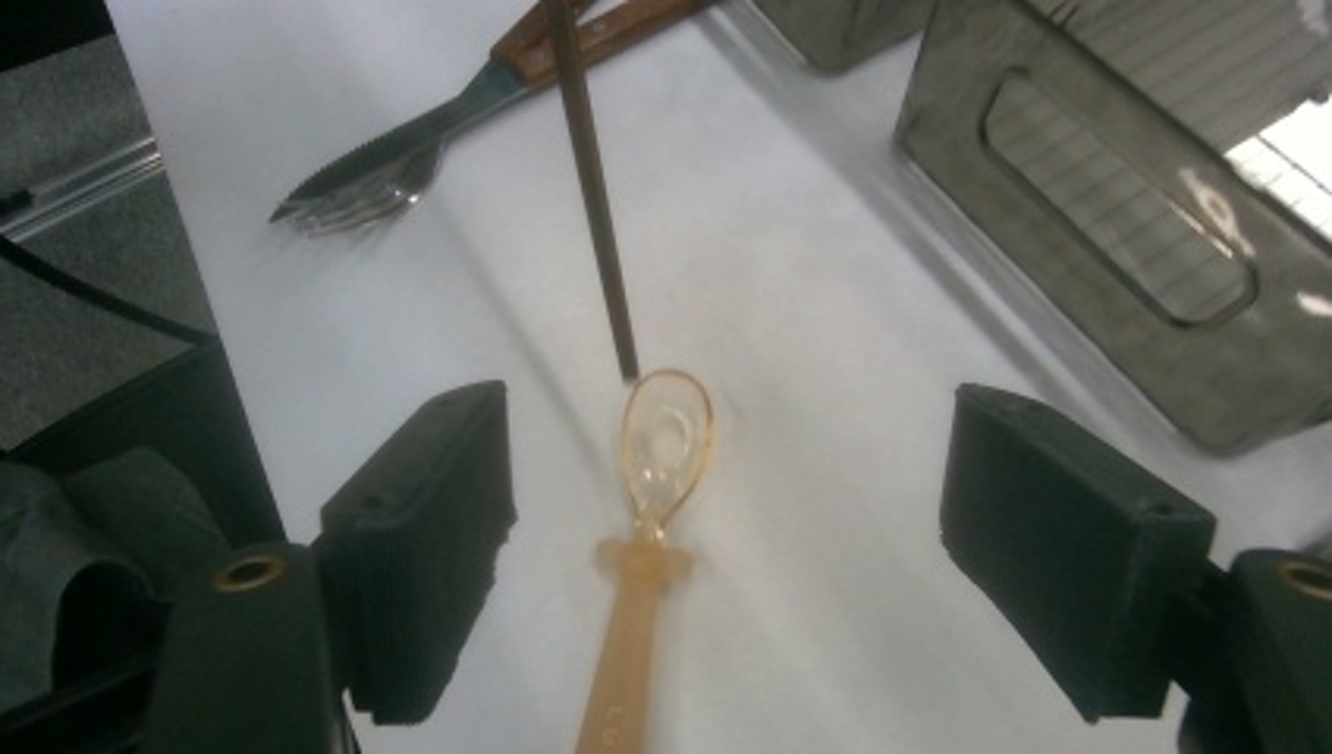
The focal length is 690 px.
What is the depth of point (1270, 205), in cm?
14.3
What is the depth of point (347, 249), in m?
0.250
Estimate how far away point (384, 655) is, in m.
0.069
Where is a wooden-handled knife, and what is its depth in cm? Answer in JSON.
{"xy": [541, 48], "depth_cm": 26.8}
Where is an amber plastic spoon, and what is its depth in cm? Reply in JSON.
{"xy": [661, 450], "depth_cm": 21.2}
